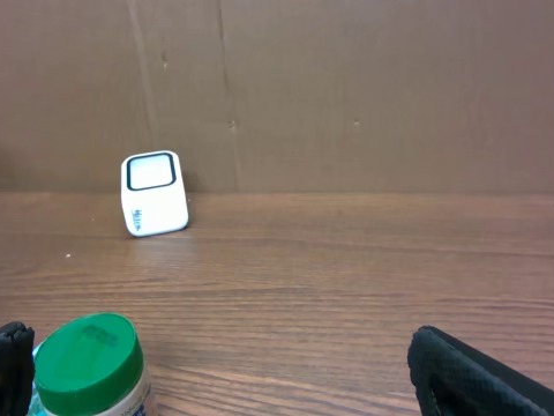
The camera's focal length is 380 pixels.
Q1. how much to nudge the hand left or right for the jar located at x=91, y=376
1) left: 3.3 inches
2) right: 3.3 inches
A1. 1

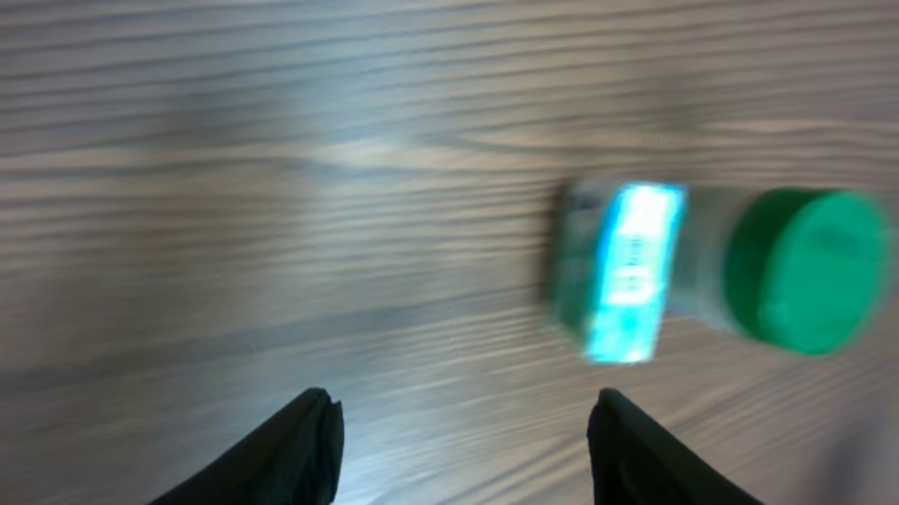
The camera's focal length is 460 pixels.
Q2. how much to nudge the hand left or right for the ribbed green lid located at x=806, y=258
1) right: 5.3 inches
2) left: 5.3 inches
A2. 1

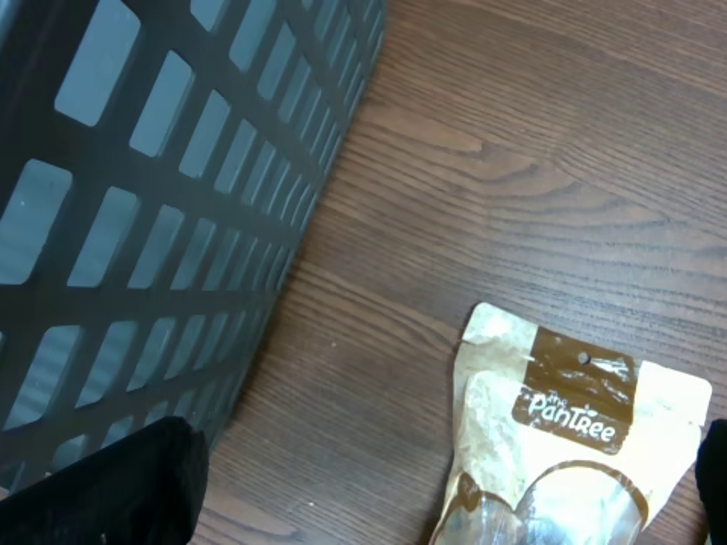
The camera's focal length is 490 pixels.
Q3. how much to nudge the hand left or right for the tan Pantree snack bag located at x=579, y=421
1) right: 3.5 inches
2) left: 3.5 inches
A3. 1

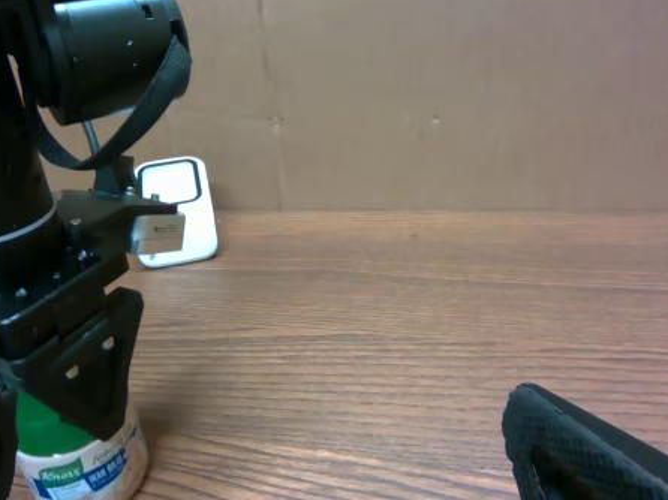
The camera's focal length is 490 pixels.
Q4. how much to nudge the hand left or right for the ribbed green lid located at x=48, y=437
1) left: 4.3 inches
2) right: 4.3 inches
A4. 1

